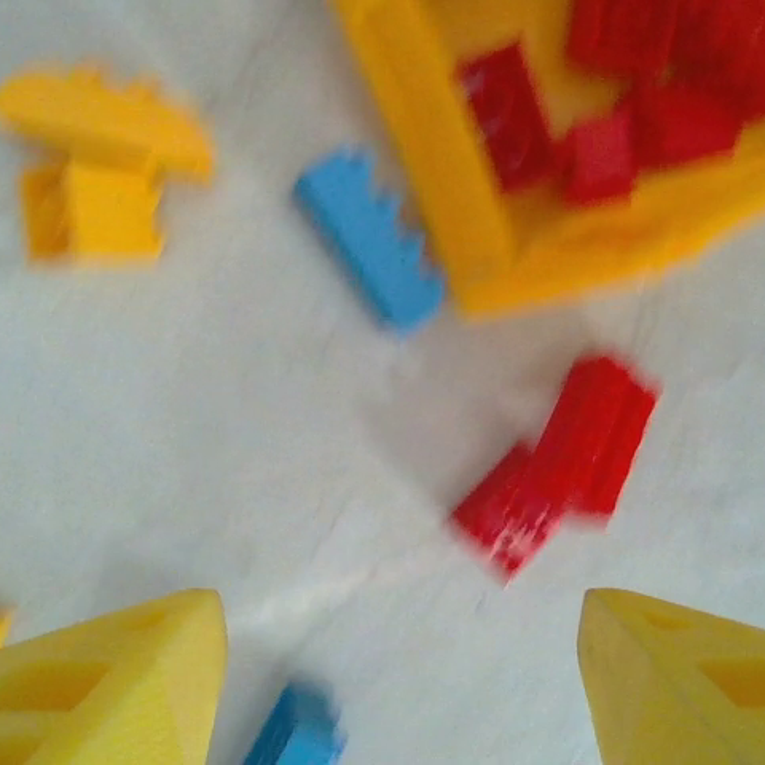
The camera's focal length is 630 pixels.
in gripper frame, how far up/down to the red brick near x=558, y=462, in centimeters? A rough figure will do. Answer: down: 6 cm
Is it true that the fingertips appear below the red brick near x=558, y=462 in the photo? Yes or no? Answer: yes
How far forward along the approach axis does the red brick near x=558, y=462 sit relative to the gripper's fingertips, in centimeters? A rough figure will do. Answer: 13 cm
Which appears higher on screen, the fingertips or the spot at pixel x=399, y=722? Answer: the fingertips
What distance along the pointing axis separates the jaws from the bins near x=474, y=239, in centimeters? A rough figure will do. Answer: 14 cm
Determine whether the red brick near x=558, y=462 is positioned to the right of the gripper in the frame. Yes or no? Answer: yes
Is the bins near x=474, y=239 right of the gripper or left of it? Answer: right
